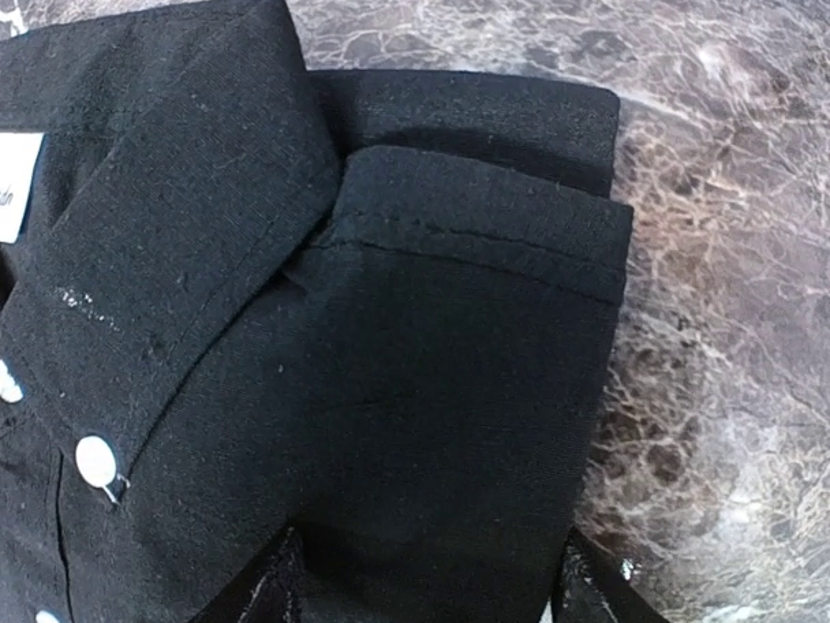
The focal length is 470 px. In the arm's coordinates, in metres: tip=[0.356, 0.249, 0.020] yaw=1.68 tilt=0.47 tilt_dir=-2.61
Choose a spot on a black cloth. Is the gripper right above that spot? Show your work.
Black cloth: pixel (322, 297)
Spot straight below the gripper: (426, 548)
Error right in the picture ≈ -0.018 m
Error up in the picture ≈ 0.055 m
Picture right, in the arm's axes = (cos(yaw), sin(yaw)) = (cos(1.68), sin(1.68)) = (-0.109, 0.994)
Picture up, in the arm's axes = (-sin(yaw), cos(yaw)) = (-0.994, -0.109)
Move = error right · picture right + error up · picture up = -0.018 · (-0.109, 0.994) + 0.055 · (-0.994, -0.109) = (-0.053, -0.024) m
Target = tip + move = (0.356, 0.249) + (-0.053, -0.024) = (0.303, 0.225) m
Distance to move = √((-0.053)² + (-0.024)²) = 0.058 m
Lined up (within 0.02 m)? 0.058 ≥ 0.02, so no
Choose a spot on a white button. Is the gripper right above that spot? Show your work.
White button: pixel (96, 459)
Spot straight below the gripper: (426, 548)
Error right in the picture ≈ -0.080 m
Error up in the picture ≈ 0.016 m
Picture right, in the arm's axes = (cos(yaw), sin(yaw)) = (cos(1.68), sin(1.68)) = (-0.109, 0.994)
Picture up, in the arm's axes = (-sin(yaw), cos(yaw)) = (-0.994, -0.109)
Move = error right · picture right + error up · picture up = -0.080 · (-0.109, 0.994) + 0.016 · (-0.994, -0.109) = (-0.007, -0.081) m
Target = tip + move = (0.356, 0.249) + (-0.007, -0.081) = (0.349, 0.168) m
Distance to move = √((-0.007)² + (-0.081)²) = 0.081 m
Lined up (within 0.02 m)? 0.081 ≥ 0.02, so no
